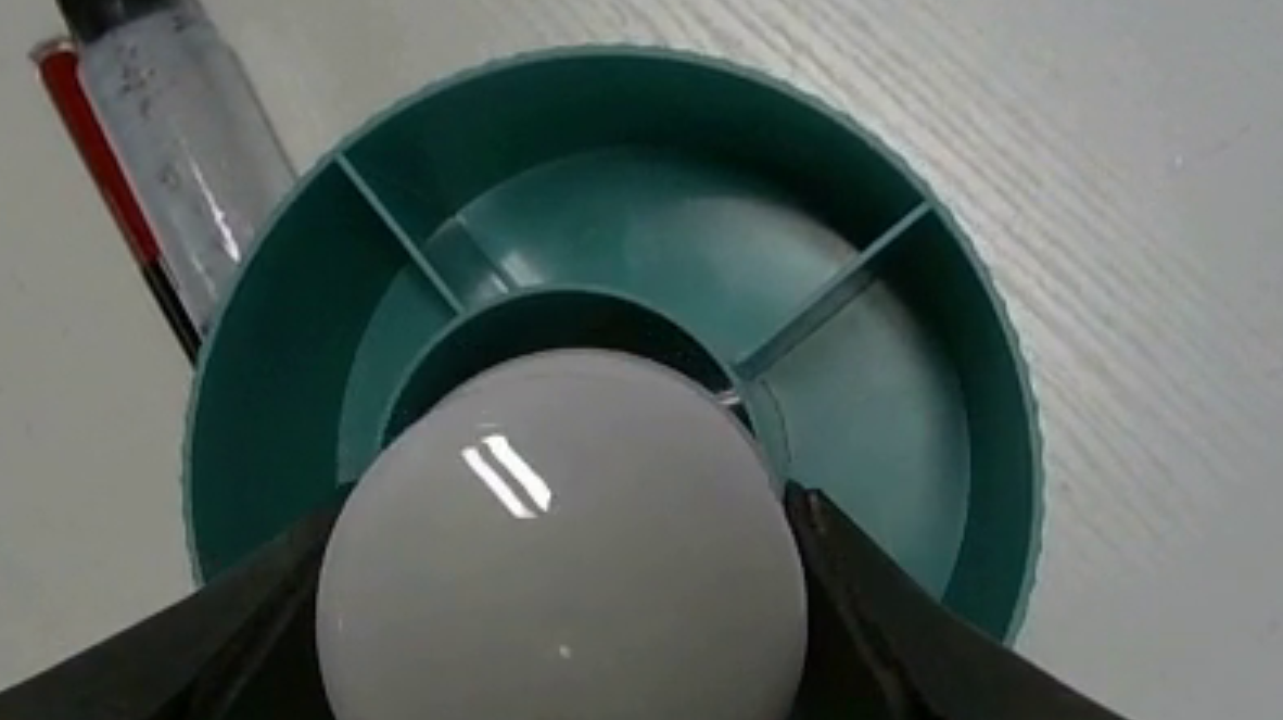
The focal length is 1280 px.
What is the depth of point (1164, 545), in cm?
29.5
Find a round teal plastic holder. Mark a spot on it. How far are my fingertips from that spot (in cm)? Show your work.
Where the fingertips would meet: pixel (585, 519), depth ~ 14.9 cm
Round teal plastic holder: pixel (649, 203), depth ~ 27.8 cm
Ahead = object depth - fingertip depth = 27.8 - 14.9 = 12.9 cm
Right of the fingertips ~ 0.9 cm
Down from the fingertips ~ -5.4 cm
Straight-line distance = sqrt(ahead**2 + right**2 + down**2) = sqrt(12.9**2 + 0.9**2 + (-5.4)**2) = 14.0 cm
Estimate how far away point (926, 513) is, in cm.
26.6
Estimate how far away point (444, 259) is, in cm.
28.2
